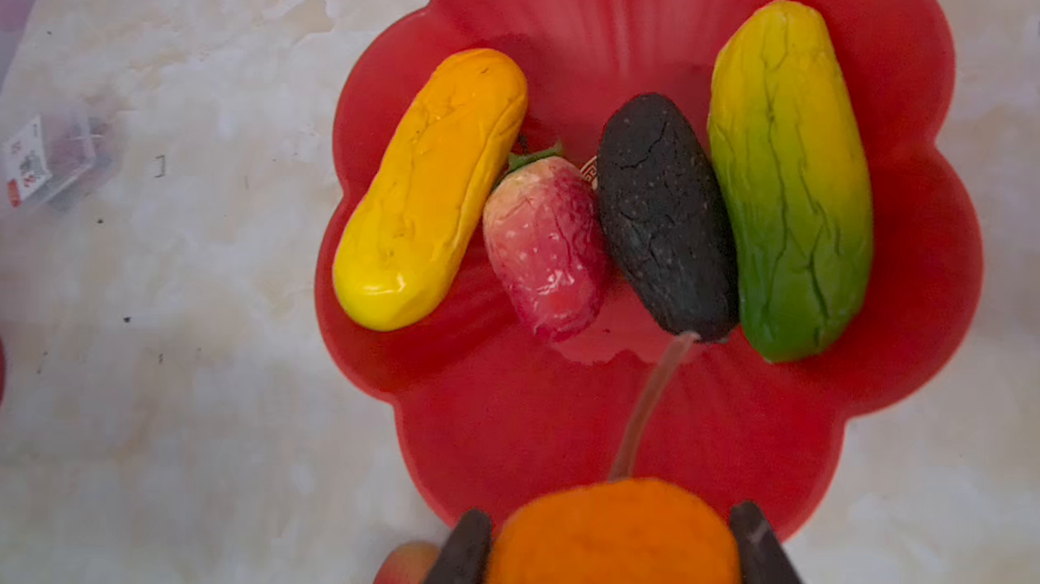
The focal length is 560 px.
Q1. To push the green-yellow papaya aside, should the gripper travel along the left or right part of the frame?
A1. right

Q2. If the long yellow fruit at (x=418, y=213) were packed so it is in the same image column as the dark avocado, would that mean pushing it left?
A2. no

Q3. Should a rope on the green-yellow papaya be pulled leftwards to centre it in the frame?
A3. yes

Q4. If motion from the long yellow fruit at (x=418, y=213)'s position to the dark avocado's position continued one more equal step, would it end up to the right or left of the dark avocado?
A4. right

Q5. Taking the top-left corner as the origin, which would have the minimum y pixel coordinate, the long yellow fruit at (x=418, y=213) or the green-yellow papaya?
A5. the green-yellow papaya

